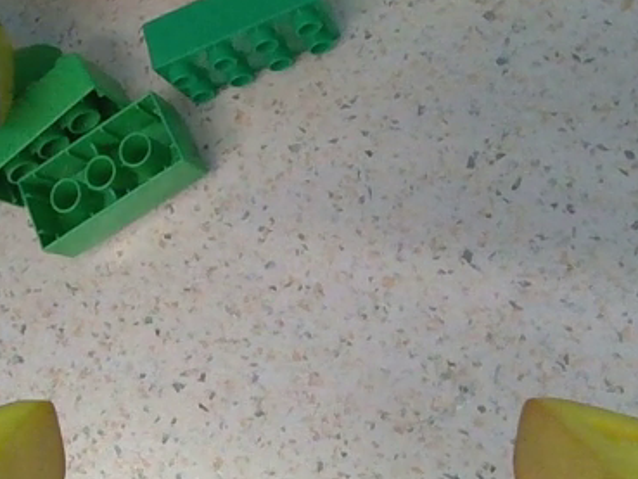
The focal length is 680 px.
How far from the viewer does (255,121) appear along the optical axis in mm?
251

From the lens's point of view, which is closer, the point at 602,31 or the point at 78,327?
the point at 602,31

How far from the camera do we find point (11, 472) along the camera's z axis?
78mm

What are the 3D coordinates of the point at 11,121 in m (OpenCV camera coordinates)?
(-0.115, -0.044, 0.243)

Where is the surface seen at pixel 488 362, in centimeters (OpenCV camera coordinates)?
(5.2, 3.8, 21.8)

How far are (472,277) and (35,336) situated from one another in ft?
0.55

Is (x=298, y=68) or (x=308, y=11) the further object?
(x=298, y=68)

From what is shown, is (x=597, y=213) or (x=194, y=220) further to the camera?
(x=194, y=220)

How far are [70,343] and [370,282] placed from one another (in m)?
0.12

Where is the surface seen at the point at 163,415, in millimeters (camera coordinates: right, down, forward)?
(-56, 62, 243)

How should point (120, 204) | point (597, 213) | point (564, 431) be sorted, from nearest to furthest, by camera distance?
point (564, 431)
point (597, 213)
point (120, 204)

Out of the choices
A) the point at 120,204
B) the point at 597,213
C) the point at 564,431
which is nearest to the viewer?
the point at 564,431

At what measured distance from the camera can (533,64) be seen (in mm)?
227

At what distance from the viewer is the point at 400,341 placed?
0.739ft

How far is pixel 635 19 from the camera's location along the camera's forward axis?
8.70 inches

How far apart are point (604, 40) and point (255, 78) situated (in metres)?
0.12

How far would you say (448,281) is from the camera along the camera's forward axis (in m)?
0.22

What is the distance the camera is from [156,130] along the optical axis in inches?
9.70

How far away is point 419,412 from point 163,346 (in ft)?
0.31

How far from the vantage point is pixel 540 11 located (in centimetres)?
22.9

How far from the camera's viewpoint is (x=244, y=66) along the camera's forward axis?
0.24 meters

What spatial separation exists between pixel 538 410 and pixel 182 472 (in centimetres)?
17.6

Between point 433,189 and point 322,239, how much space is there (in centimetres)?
4.1
